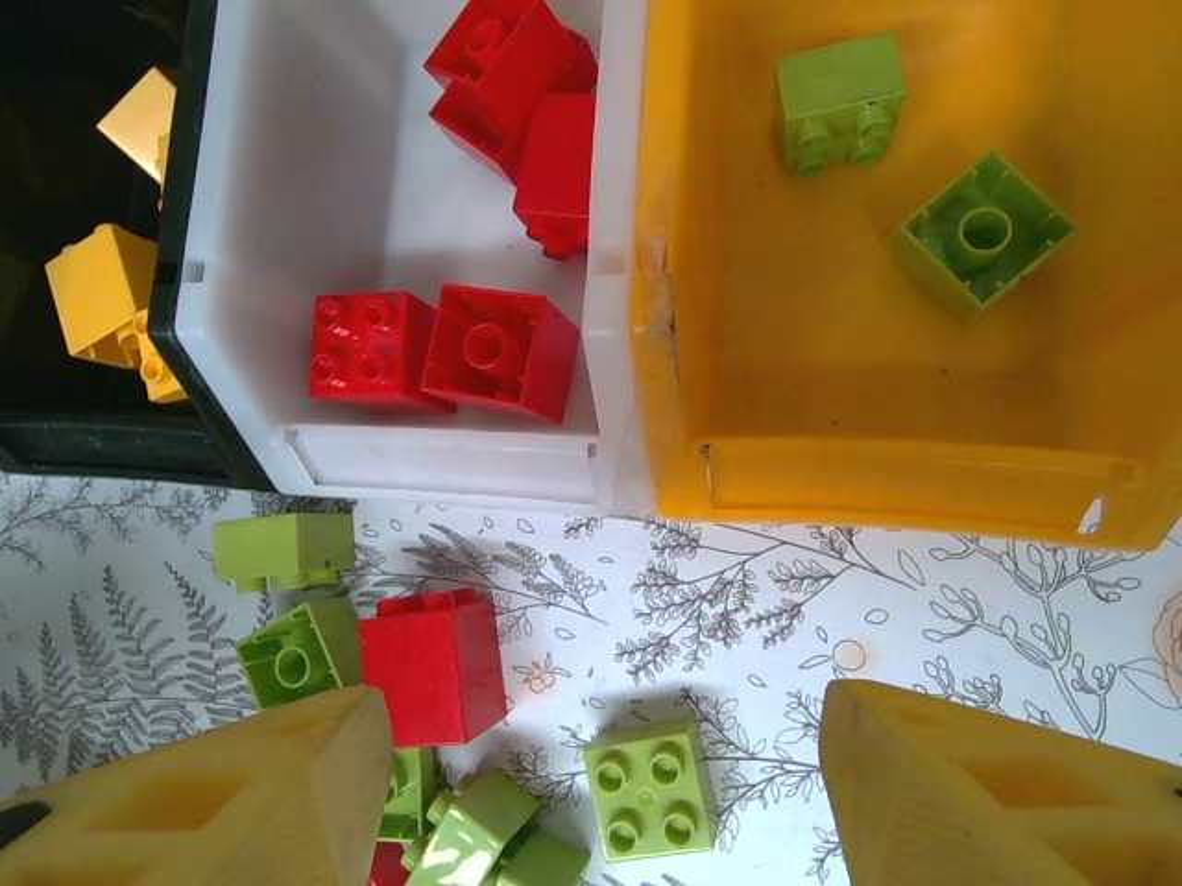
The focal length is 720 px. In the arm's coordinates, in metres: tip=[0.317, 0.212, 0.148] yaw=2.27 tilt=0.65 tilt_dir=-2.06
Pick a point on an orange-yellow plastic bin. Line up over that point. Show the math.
Orange-yellow plastic bin: pixel (739, 370)
Spot straight below the gripper: (719, 624)
Gap right in the picture ≈ 0.011 m
Gap up in the picture ≈ 0.077 m
Picture right, in the arm's axes = (cos(yaw), sin(yaw)) = (cos(2.27), sin(2.27)) = (-0.644, 0.765)
Picture up, in the arm's axes = (-sin(yaw), cos(yaw)) = (-0.765, -0.644)
Move = gap right * picture right + gap up * picture up = 0.011 * (-0.644, 0.765) + 0.077 * (-0.765, -0.644) = (-0.066, -0.041) m
Goal = tip + move = (0.317, 0.212) + (-0.066, -0.041) = (0.251, 0.171) m
Distance to move = sqrt((-0.066)^2 + (-0.041)^2) = 0.078 m
Lined up before moving (within 0.02 m)? 0.078 >= 0.02, so no
